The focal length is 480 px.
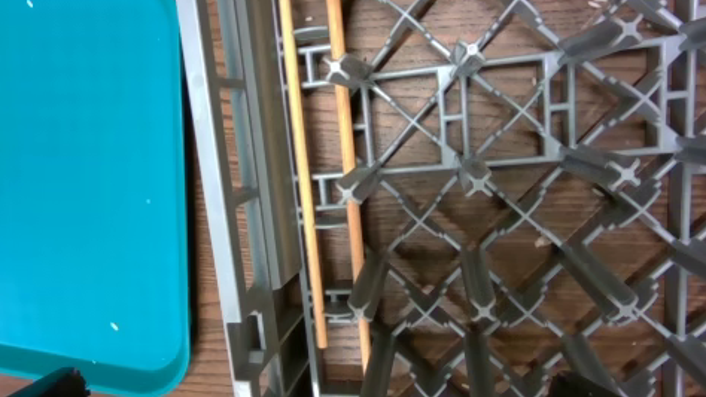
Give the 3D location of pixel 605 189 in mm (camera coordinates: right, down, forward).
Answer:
(131, -4, 263)

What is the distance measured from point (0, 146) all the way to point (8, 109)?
0.03m

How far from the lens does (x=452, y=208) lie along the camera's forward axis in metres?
0.29

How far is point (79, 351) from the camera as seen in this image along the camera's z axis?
13.92 inches

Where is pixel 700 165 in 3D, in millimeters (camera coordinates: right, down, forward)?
(158, -15, 233)

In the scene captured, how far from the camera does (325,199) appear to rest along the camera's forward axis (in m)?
0.28

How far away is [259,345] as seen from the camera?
0.24 meters

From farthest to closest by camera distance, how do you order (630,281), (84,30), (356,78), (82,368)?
(82,368) → (84,30) → (630,281) → (356,78)

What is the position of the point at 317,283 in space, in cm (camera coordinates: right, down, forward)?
(-2.1, 5.1, 28.6)

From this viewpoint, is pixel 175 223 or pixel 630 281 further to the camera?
pixel 175 223

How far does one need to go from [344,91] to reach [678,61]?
16.2cm

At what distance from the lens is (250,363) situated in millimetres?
229

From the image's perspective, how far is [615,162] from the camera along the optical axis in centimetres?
19.0

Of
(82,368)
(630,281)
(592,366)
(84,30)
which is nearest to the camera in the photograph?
(592,366)

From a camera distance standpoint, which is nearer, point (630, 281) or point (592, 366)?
point (592, 366)

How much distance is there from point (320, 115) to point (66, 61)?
18.1 centimetres

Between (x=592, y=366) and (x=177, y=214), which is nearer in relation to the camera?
(x=592, y=366)

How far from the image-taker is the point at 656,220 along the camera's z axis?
0.865 ft

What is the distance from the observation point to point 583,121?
0.862ft

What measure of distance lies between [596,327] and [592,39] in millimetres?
164

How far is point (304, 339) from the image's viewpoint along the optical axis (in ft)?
0.99

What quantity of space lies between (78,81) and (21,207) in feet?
0.36

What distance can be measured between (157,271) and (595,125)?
0.28 meters
